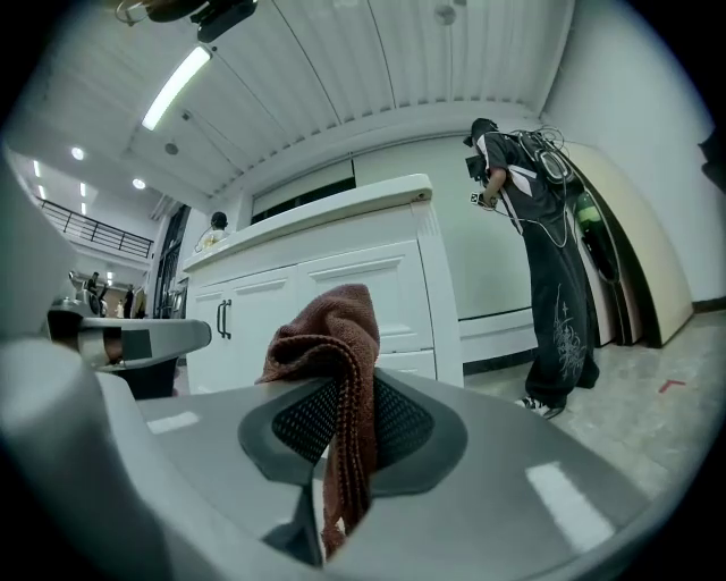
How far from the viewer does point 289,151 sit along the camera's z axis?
1.919 metres

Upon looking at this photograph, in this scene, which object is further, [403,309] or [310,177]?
[310,177]

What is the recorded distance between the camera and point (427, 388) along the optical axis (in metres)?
0.073

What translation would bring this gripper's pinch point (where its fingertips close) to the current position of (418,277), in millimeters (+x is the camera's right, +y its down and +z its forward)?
(118, -69, 226)

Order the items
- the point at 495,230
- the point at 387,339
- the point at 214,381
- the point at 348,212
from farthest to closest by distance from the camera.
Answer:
the point at 495,230 → the point at 214,381 → the point at 348,212 → the point at 387,339

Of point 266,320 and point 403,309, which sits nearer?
point 403,309

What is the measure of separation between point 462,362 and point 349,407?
0.950 feet

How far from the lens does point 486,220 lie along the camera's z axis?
1.306m

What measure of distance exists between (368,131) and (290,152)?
1.101 meters

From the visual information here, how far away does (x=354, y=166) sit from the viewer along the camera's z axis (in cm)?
184.3

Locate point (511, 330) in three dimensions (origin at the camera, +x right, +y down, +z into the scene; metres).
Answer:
(1.191, 0.365, 1.094)

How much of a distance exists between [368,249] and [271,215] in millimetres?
2366

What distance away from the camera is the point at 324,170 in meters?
1.975

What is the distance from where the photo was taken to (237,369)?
0.424 metres

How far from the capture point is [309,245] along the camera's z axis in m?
0.416

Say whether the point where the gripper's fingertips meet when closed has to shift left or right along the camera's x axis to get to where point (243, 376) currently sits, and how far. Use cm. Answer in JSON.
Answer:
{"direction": "left", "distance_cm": 34.9}

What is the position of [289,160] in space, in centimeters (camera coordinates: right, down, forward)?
(-101.3, -174.2, 196.7)

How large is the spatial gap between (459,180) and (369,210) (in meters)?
1.677

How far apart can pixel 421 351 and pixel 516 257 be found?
1546 mm

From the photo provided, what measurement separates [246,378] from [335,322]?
20.30 inches

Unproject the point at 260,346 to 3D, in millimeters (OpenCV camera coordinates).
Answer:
(-281, 169, 415)

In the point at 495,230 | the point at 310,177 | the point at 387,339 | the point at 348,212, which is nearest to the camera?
the point at 387,339

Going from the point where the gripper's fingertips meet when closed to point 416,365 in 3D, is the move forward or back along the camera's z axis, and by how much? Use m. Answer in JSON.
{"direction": "forward", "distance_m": 0.198}

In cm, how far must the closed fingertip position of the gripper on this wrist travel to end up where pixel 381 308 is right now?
24.5

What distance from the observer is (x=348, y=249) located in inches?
15.12

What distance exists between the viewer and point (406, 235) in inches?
13.86

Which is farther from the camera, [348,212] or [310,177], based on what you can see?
[310,177]
